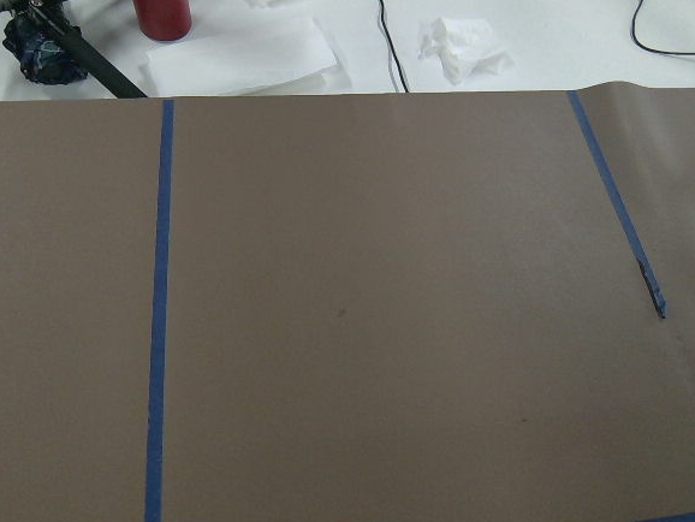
In this image, the depth of the spot at pixel x=57, y=304 is roughly 0.41 m.
From the lens, the spot at pixel x=162, y=105 is about 0.51 m away.
From where the picture was taken, the spot at pixel x=284, y=161 is about 0.49 m away.
